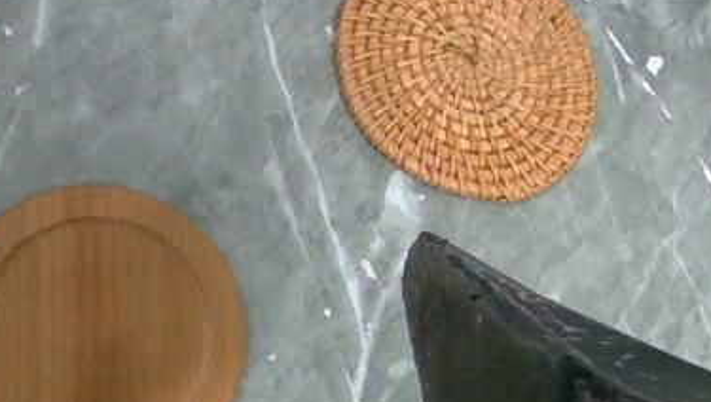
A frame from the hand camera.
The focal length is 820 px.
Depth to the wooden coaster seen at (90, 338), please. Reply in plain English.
Estimated at 23.1 centimeters.
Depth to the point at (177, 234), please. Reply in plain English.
Estimated at 24.5 centimeters.
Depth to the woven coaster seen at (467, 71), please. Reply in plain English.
Estimated at 29.9 centimeters.
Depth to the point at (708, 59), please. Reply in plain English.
Estimated at 34.3 centimeters.
